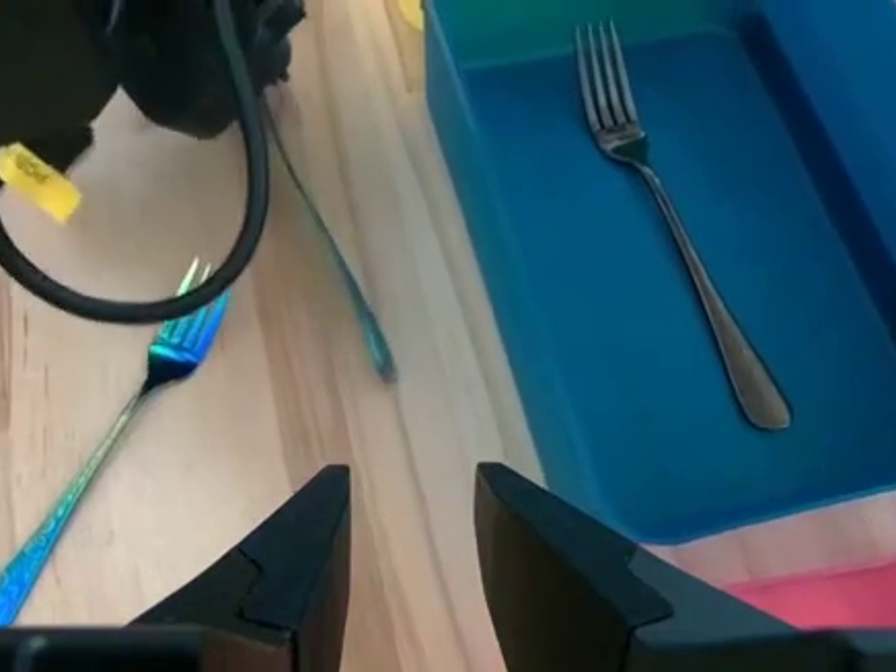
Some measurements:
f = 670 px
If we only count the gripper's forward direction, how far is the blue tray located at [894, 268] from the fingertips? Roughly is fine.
To be level with the blue tray located at [894, 268], the gripper must still advance 7 inches.
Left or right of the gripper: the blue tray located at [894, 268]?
To line up with the blue tray located at [894, 268], the gripper must shift right.
